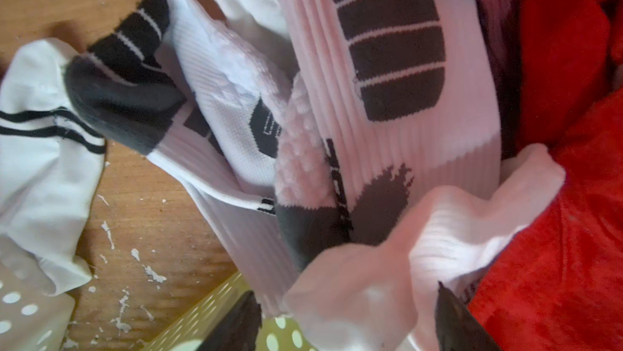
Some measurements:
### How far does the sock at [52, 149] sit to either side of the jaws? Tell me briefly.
Just about 212 millimetres to the left.

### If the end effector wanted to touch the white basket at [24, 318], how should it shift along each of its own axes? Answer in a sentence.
Move 225 millimetres to the left, 100 millimetres down and 60 millimetres forward.

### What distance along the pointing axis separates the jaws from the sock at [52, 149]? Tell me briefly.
The sock at [52, 149]: 114 millimetres.

